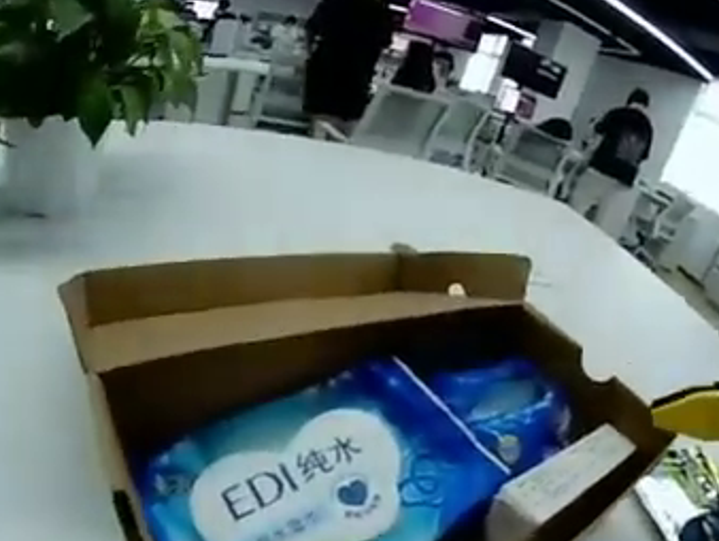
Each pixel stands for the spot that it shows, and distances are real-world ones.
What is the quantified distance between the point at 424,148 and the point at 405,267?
2018mm

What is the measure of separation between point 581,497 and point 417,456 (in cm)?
9.5

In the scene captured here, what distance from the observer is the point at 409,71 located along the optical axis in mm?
2794

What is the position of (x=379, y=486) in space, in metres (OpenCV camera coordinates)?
(0.008, 0.103, 0.200)

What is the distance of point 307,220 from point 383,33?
242.9cm

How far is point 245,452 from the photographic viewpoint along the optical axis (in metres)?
0.208

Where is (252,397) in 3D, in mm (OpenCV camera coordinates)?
(-58, 64, 225)

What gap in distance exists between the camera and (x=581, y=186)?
351.5cm

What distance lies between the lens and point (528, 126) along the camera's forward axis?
3056 mm

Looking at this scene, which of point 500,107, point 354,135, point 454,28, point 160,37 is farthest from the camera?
point 500,107

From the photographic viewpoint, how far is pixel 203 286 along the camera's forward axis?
34.5 centimetres

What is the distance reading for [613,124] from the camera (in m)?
3.086

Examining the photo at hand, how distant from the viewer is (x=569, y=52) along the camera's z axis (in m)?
5.820

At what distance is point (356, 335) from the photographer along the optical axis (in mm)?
246

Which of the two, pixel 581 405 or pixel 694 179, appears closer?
pixel 581 405

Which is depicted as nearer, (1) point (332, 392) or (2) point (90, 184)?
(1) point (332, 392)

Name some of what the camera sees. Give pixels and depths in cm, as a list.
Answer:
- shoe box (222, 343): 20.3 cm
- blue wipes pack (307, 493): 19.3 cm

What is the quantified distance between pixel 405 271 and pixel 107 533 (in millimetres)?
347
